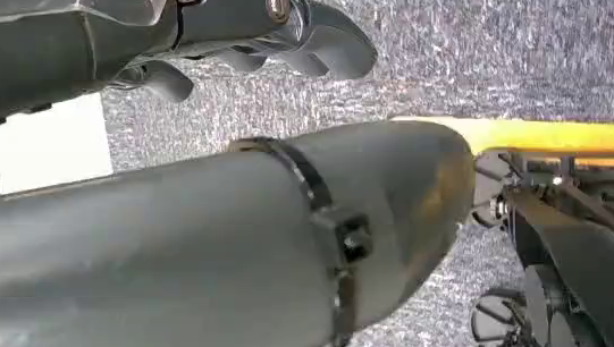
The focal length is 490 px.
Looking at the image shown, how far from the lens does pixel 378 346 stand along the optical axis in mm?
743

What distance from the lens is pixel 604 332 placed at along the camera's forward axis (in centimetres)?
25.7

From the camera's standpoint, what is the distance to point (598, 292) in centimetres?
29.3

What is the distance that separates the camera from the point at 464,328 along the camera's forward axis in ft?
2.173

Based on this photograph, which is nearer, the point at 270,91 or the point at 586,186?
the point at 586,186

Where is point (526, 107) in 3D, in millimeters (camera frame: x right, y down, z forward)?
(230, -70, 559)

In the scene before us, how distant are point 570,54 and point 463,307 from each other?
0.324 metres

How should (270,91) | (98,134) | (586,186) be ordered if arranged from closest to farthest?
(586,186), (270,91), (98,134)

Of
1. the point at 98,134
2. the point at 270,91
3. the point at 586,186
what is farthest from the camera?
the point at 98,134

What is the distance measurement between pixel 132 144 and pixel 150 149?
6.2 centimetres

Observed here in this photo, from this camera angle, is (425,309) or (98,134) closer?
(425,309)

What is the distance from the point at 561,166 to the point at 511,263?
0.464 ft

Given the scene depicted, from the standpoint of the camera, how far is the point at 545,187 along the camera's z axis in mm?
525

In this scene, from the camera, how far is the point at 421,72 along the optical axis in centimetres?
61.6

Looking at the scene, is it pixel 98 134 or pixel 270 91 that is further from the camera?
pixel 98 134

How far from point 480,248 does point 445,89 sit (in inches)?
7.85

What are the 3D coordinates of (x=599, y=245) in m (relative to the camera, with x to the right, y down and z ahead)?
(0.189, 0.047, 0.345)

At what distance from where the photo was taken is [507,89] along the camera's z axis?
0.567 meters

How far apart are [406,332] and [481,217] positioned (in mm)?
217

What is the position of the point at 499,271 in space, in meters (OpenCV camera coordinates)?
(0.230, 0.119, 0.623)

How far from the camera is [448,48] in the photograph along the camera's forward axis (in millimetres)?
593

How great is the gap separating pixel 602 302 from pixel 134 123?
883 mm

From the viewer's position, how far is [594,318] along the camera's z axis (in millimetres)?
271
